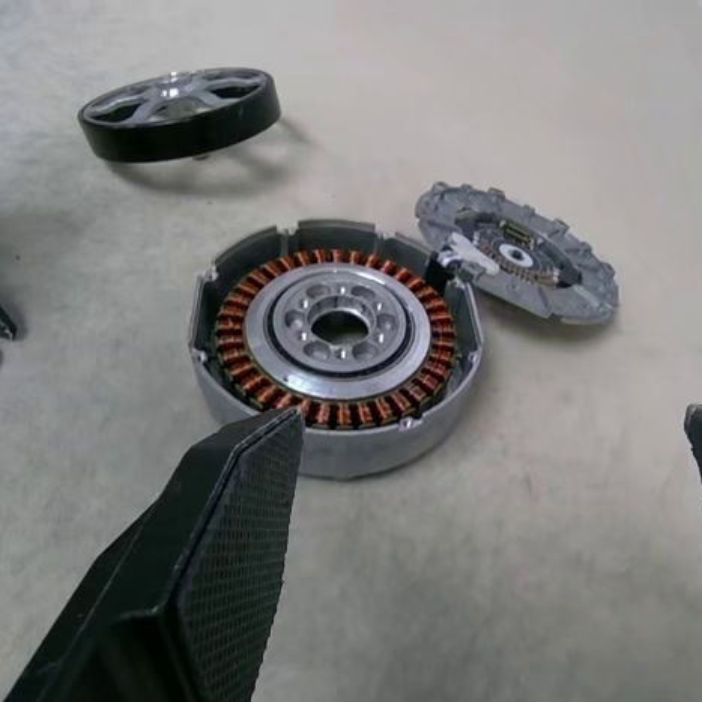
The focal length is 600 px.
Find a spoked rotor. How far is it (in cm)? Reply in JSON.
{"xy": [181, 111], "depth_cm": 22.7}
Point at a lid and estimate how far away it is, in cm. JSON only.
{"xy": [516, 268], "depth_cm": 22.7}
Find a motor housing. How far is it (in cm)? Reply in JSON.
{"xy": [337, 347], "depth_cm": 17.6}
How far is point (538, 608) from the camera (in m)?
0.163
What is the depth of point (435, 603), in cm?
15.8
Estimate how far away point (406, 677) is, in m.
0.146
